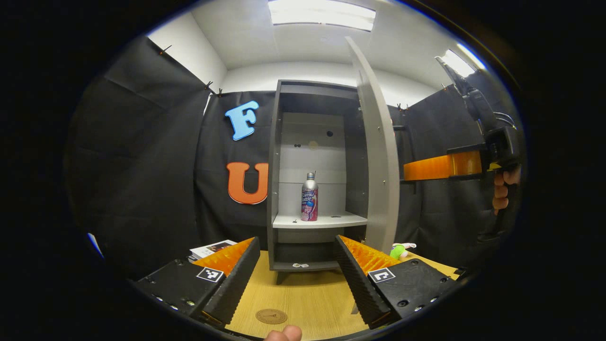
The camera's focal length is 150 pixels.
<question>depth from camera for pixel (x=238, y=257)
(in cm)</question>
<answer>Estimated at 9.9 cm.</answer>
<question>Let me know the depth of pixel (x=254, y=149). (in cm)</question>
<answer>Approximately 92.5 cm.</answer>
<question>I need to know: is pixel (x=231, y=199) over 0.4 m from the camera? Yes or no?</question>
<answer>Yes.</answer>
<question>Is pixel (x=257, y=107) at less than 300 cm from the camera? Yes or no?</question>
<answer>Yes.</answer>
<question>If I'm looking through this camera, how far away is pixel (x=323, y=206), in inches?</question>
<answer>Approximately 28.3 in.</answer>
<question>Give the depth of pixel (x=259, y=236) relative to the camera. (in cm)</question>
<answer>I'd estimate 80.3 cm.</answer>
